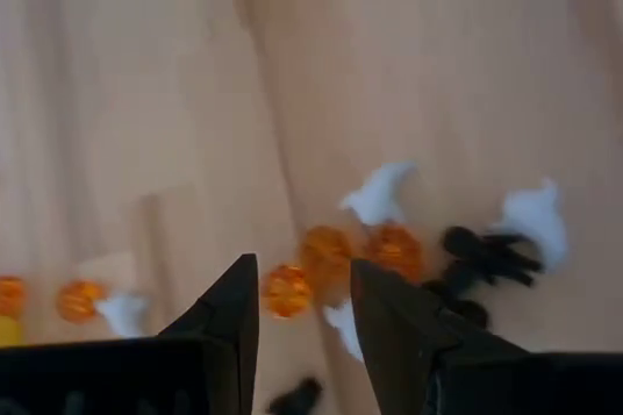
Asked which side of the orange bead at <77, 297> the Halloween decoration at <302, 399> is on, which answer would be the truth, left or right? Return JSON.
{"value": "right"}
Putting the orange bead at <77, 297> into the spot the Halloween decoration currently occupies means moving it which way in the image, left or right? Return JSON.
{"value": "right"}
